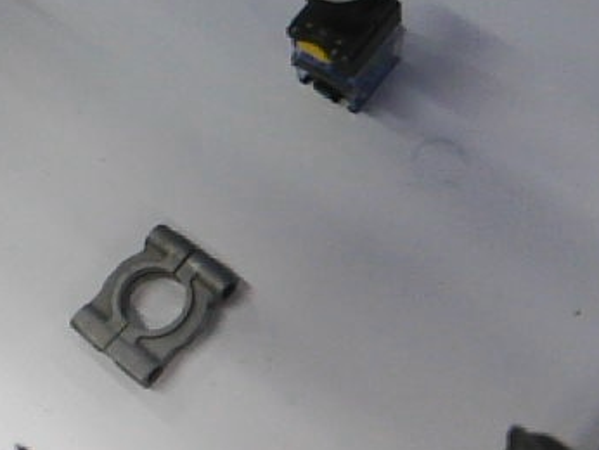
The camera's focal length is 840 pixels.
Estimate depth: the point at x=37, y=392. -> ~29.6 centimeters
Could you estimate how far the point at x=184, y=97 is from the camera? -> ~34.2 centimeters
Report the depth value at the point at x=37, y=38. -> ~36.2 centimeters
